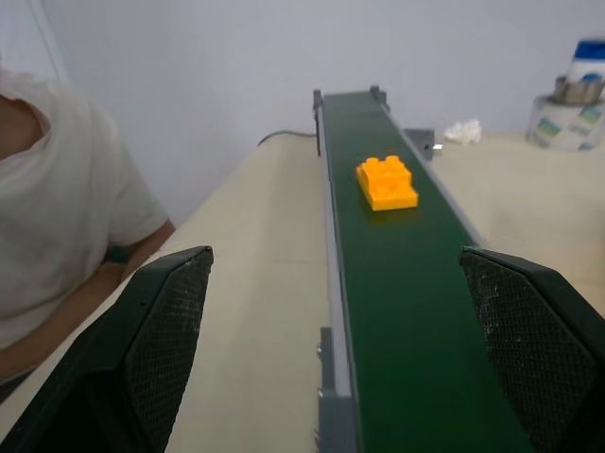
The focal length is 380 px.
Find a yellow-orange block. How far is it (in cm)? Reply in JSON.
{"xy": [385, 179], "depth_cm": 27.3}
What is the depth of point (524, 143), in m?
0.576
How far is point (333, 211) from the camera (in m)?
0.273
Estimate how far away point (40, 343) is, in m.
0.562
